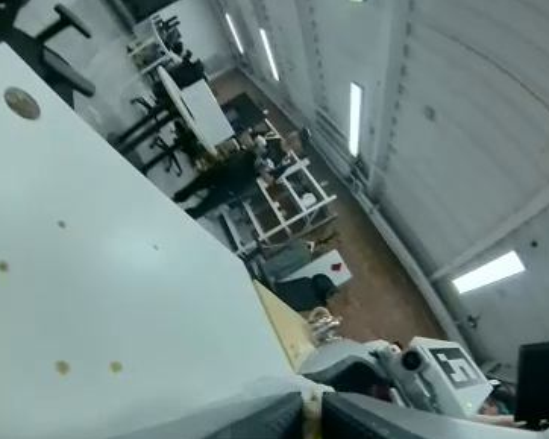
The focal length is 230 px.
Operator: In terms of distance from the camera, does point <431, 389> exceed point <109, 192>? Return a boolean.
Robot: false
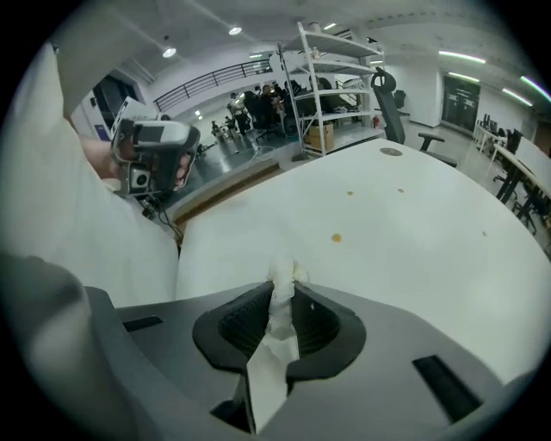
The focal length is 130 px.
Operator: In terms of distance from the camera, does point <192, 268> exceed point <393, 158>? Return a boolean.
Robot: false
